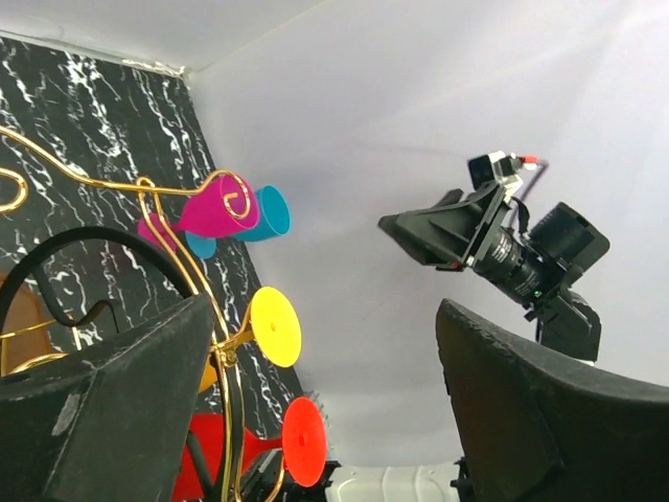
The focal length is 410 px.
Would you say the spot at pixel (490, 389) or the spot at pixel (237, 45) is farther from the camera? The spot at pixel (237, 45)
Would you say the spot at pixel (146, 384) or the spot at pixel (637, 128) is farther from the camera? The spot at pixel (637, 128)
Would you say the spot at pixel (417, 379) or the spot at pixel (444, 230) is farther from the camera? The spot at pixel (417, 379)
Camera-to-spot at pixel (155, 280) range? Roughly 61.2 centimetres
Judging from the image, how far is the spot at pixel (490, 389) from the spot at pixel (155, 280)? Roughly 59.5 centimetres
